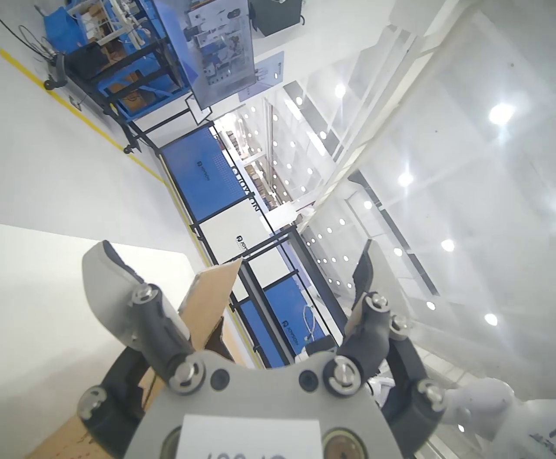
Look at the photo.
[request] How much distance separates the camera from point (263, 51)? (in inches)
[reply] Around 115.7 inches.
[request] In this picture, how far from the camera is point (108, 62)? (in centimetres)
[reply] Around 179.3 centimetres.
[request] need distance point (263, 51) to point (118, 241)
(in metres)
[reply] Around 3.252 metres.
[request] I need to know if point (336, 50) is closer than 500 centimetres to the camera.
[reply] Yes.
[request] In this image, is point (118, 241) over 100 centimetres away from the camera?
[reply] Yes.
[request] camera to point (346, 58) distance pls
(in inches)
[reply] Around 156.4 inches.
